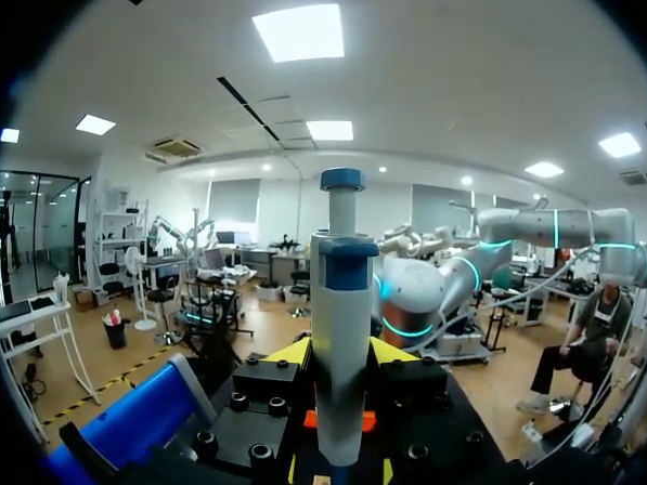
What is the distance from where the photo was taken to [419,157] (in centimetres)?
345.4

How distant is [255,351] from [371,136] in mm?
3141

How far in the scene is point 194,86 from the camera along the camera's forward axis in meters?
1.639

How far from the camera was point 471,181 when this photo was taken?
3.996 m

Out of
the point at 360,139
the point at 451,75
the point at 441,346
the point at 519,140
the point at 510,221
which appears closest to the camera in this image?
the point at 510,221

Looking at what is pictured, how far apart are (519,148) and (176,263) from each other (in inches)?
198.35

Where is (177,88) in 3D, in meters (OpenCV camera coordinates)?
(-1.521, -1.593, 1.593)

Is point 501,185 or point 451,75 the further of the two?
point 501,185

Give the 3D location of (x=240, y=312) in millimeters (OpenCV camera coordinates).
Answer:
(-1194, 975, 3009)

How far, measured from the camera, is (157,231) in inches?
86.54

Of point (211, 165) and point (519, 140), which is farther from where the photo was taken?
point (211, 165)

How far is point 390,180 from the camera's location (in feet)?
16.182

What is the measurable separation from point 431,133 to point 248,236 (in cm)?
442.3

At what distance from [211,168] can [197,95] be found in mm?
2646

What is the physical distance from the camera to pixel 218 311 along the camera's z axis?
7.951 ft

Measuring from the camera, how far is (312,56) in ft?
4.505

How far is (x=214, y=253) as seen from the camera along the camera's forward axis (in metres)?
2.137

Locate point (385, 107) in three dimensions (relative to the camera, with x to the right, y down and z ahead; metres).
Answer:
(0.663, -1.524, 2.195)

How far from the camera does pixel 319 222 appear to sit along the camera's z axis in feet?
16.863

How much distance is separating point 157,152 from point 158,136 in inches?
28.91

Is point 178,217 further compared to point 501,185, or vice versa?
point 178,217

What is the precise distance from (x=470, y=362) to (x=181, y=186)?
658.4 centimetres

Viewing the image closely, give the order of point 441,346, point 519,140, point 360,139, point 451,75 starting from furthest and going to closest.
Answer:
point 360,139, point 519,140, point 441,346, point 451,75
